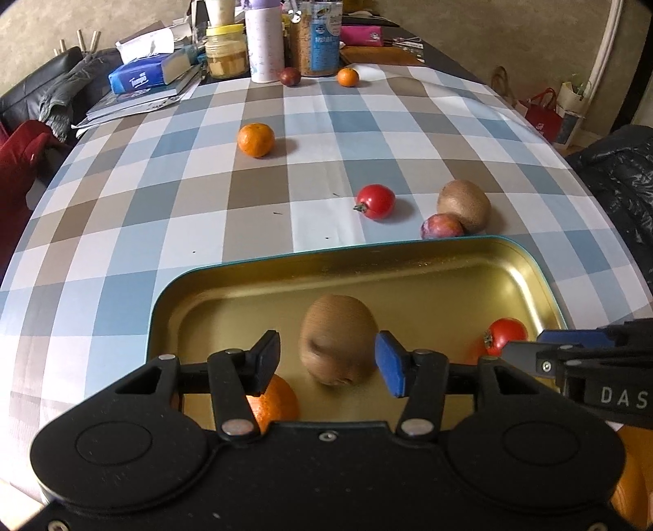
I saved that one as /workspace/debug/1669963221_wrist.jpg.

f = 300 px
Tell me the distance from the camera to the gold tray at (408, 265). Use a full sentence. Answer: The gold tray at (408, 265) has a depth from the camera of 9.7 inches.
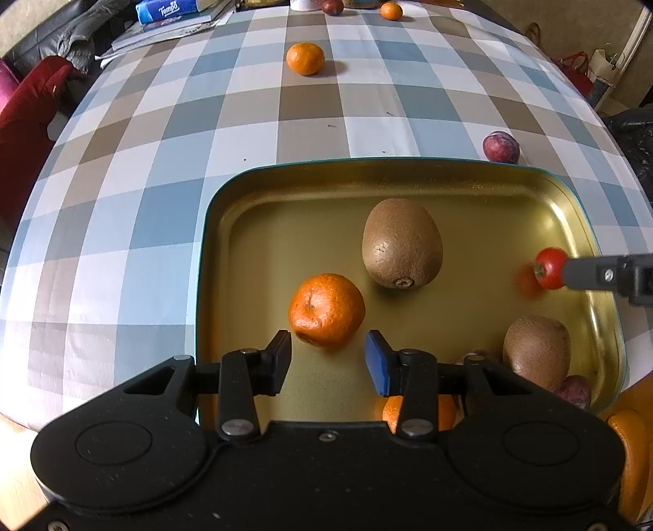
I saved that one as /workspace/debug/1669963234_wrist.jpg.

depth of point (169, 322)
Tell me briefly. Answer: The depth of point (169, 322) is 7.6 inches.
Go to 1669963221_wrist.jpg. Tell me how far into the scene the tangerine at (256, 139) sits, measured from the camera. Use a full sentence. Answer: Seen from the camera, the tangerine at (256, 139) lies at a depth of 12.5 inches.
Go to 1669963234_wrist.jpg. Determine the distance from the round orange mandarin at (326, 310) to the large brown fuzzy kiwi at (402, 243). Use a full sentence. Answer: The distance separating the round orange mandarin at (326, 310) and the large brown fuzzy kiwi at (402, 243) is roughly 2.2 inches.
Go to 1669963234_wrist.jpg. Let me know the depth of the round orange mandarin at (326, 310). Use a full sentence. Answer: As far as I can tell, the round orange mandarin at (326, 310) is 6.5 inches from the camera.
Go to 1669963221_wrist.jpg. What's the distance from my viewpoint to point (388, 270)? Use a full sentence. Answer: From where the picture was taken, point (388, 270) is about 9.6 inches away.
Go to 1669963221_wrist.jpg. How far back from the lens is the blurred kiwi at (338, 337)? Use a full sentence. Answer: The blurred kiwi at (338, 337) is at a depth of 6.8 inches.
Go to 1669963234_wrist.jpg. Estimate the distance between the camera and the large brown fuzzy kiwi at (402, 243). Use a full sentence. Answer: Along the camera's viewing axis, the large brown fuzzy kiwi at (402, 243) is 6.7 inches out.
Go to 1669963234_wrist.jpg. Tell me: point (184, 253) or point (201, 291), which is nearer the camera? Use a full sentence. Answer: Point (184, 253) and point (201, 291) differ in depth, and the closer of them is point (201, 291).
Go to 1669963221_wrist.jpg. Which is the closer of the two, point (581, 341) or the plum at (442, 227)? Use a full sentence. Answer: Of the plum at (442, 227) and point (581, 341), the one nearer the lens is point (581, 341).
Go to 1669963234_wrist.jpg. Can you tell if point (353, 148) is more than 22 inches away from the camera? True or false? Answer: false
